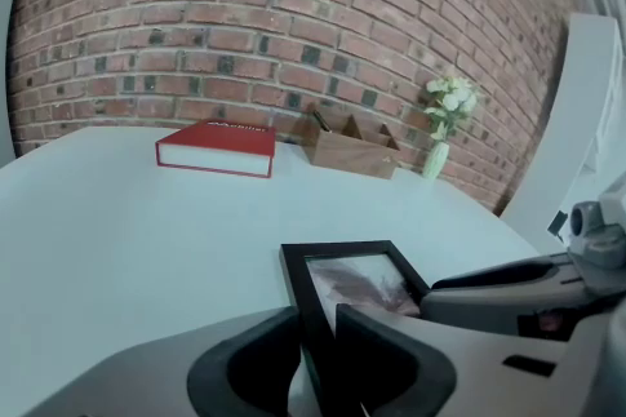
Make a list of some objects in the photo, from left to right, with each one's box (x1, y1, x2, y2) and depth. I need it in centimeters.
- red book: [156, 120, 275, 178], 25.1 cm
- wooden desk organizer: [303, 110, 400, 179], 36.4 cm
- white flower vase: [422, 142, 449, 179], 53.0 cm

